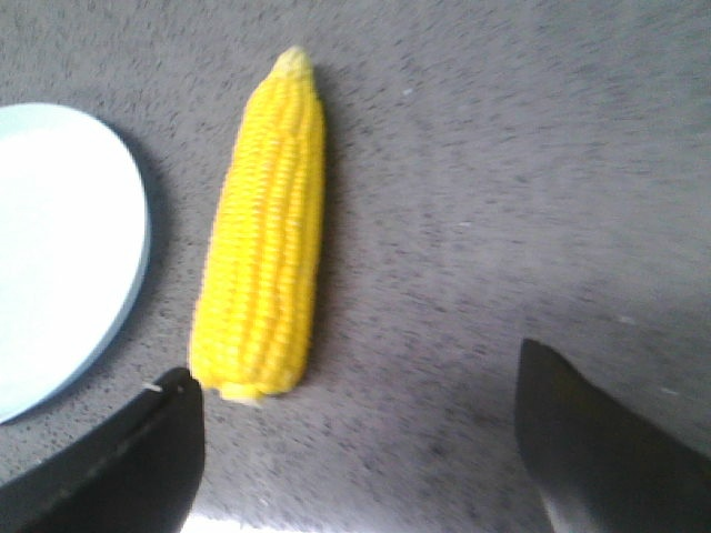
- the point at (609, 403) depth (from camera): 91 millimeters
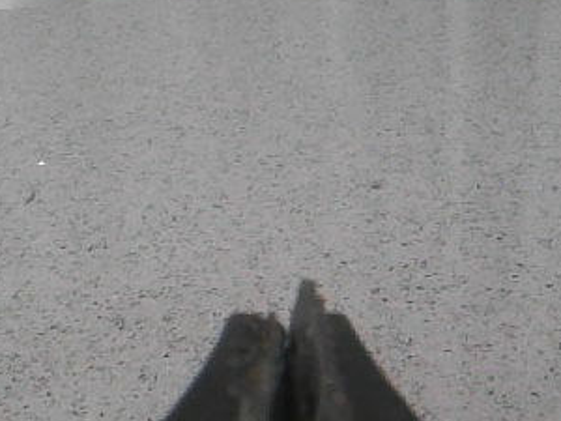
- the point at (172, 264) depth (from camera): 422 millimeters
